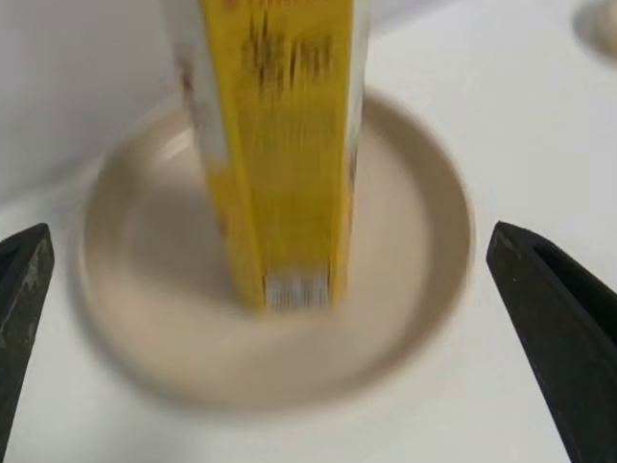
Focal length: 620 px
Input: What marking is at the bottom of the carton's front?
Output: A barcode-like patch
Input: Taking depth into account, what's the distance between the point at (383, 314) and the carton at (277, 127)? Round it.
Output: ~6 in.
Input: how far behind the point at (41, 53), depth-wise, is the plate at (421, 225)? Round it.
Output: ~2 in.
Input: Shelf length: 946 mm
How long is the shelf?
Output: The shelf is 946 mm long.
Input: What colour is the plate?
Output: The plate is beige.
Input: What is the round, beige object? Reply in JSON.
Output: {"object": "plate"}
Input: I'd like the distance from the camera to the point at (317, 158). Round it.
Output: ~9 in.
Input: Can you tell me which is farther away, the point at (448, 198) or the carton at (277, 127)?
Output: The point at (448, 198).
